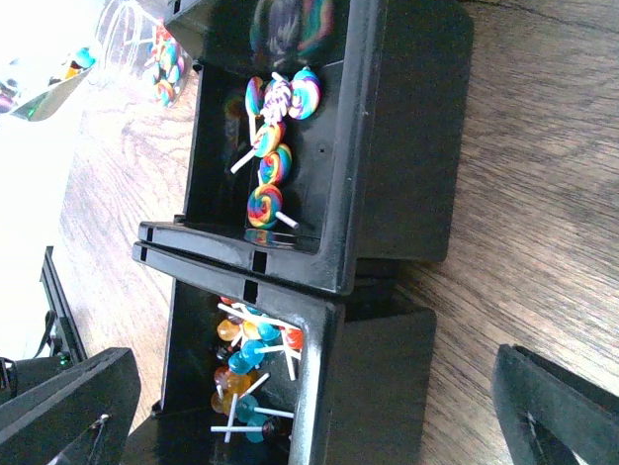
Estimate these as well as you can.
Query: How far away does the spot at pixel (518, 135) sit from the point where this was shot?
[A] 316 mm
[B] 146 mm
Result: B
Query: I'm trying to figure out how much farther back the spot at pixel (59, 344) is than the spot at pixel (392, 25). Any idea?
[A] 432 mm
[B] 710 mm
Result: A
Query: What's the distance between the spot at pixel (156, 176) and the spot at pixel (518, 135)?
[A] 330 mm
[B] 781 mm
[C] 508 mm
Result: A
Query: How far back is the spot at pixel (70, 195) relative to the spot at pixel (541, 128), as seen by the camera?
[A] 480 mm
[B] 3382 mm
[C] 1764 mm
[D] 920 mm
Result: A
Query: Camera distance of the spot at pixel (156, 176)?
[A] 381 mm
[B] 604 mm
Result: A
